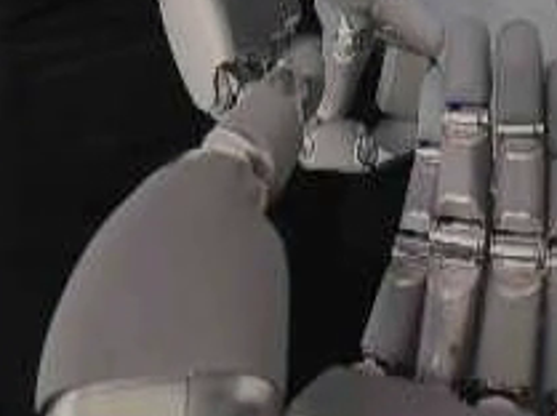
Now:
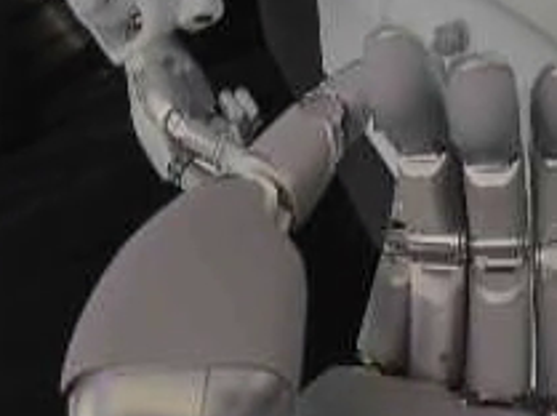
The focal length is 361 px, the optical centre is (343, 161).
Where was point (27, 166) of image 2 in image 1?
[84, 22]
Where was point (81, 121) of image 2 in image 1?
out of view
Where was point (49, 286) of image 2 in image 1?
[88, 143]
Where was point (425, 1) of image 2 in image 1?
out of view
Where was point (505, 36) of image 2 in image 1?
out of view
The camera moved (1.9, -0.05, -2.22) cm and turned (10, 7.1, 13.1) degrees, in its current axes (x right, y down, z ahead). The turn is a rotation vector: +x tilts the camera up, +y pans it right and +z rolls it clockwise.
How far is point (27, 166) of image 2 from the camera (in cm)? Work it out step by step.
Match in image 1: (84, 22)
Lens distortion: too large to triangulate
Estimated depth ≈ 103.5 cm
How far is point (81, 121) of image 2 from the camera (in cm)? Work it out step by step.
Match in image 1: out of view, so can't triangulate
Estimated depth ≈ 117.3 cm
